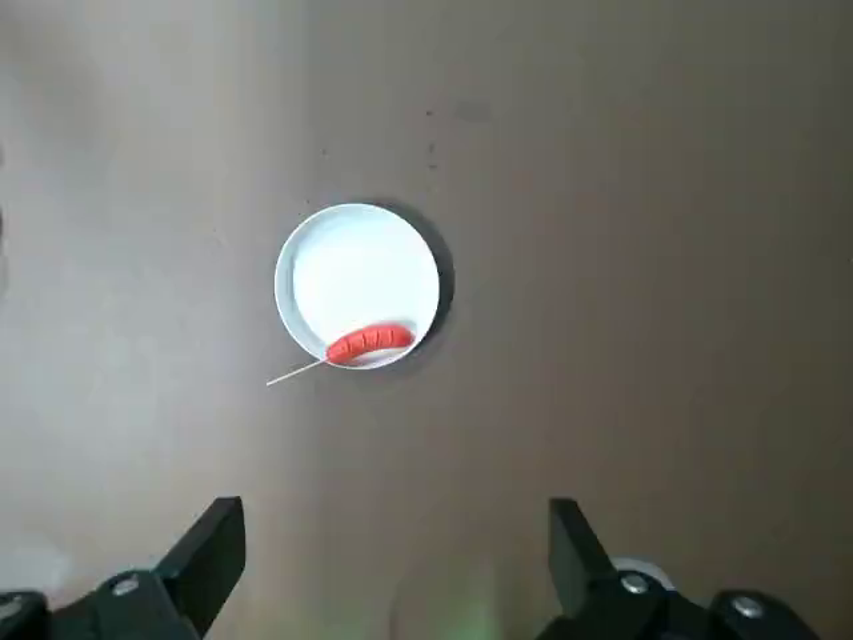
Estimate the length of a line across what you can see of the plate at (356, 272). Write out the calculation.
Physical span ≈ 18.7 cm
Opposite edges: (357, 203), (357, 368)
Apparent span = 368 - 203 = 165 px
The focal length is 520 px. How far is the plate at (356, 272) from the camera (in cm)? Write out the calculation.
Depth = focal length × physical span / apparent span = 520 × 18.7 / 165 = 58.9 cm
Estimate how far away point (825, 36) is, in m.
0.524
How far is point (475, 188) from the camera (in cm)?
56.9
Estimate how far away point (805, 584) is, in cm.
62.2
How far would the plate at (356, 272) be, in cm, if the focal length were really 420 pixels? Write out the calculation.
Depth = focal length × physical span / apparent span = 420 × 18.7 / 165 = 47.6 cm
